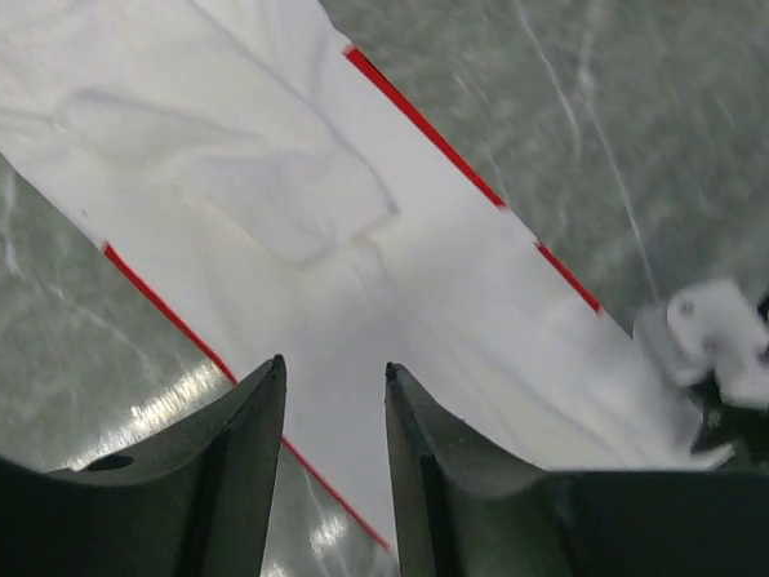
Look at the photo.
forward reach from the jaw tips to the white cloth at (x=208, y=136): 22 cm
the white cloth offset left or right of the fingertips: 9 cm to the left
